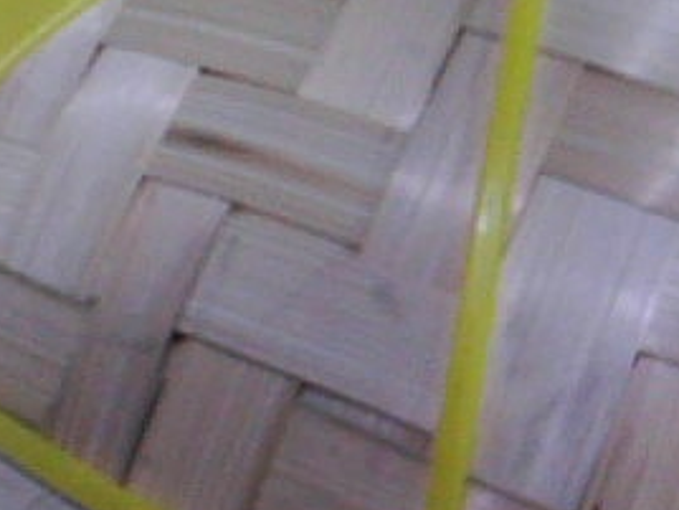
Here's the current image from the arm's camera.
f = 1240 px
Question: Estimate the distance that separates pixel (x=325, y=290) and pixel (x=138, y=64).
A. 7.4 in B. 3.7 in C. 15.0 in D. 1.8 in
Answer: D. 1.8 in

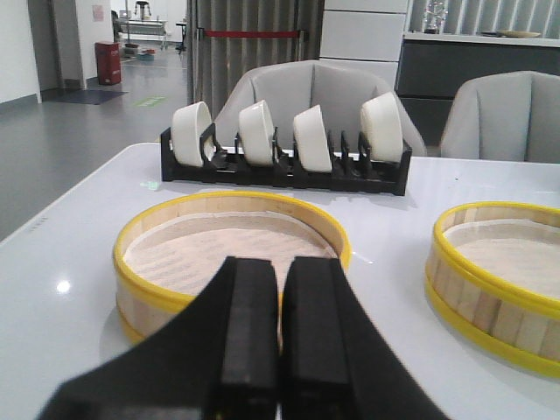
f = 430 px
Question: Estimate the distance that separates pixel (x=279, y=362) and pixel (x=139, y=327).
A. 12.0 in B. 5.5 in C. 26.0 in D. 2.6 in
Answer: A. 12.0 in

